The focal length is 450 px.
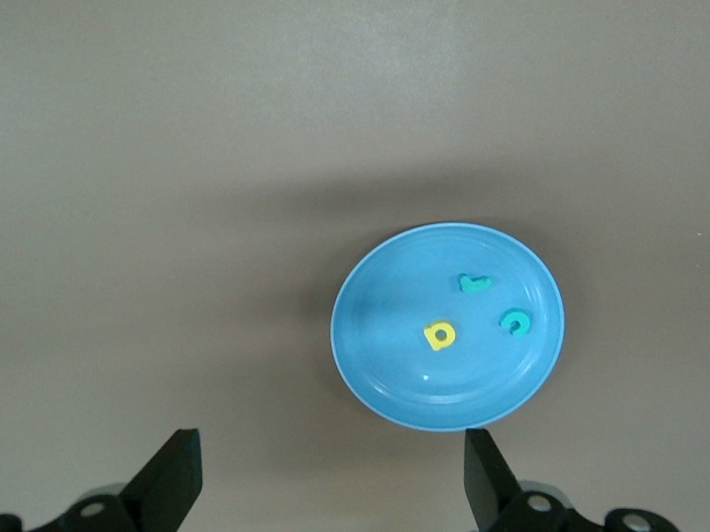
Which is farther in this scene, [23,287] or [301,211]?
[23,287]

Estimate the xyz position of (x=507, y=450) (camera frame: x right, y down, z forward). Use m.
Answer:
(0.152, 0.185, 0.441)

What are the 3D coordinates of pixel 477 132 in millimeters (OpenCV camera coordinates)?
(96, -105, 350)

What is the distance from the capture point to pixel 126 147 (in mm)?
364

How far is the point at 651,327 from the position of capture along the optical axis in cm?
39.5

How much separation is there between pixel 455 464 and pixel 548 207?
270 millimetres

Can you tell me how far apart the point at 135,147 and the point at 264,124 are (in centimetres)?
10.8

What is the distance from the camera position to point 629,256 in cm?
37.6

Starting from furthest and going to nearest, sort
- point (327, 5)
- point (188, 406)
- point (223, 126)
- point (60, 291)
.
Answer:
point (188, 406), point (60, 291), point (223, 126), point (327, 5)

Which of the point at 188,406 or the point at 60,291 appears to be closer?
the point at 60,291

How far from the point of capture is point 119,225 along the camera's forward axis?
1.261ft

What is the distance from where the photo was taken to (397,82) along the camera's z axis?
34.1 centimetres

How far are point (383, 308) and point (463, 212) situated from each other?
0.106 metres

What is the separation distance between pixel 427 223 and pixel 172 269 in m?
0.225

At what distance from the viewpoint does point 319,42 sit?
334mm

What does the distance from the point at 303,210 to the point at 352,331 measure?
0.114m

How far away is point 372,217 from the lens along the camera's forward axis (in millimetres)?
374

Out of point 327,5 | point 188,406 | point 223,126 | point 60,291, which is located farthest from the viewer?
point 188,406

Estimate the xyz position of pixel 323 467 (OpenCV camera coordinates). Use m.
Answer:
(-0.032, 0.207, 0.456)

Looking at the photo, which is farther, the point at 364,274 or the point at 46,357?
the point at 46,357

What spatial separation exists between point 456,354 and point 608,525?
31.2 centimetres

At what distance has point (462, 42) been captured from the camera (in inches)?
13.01

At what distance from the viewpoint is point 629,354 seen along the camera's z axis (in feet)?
1.328
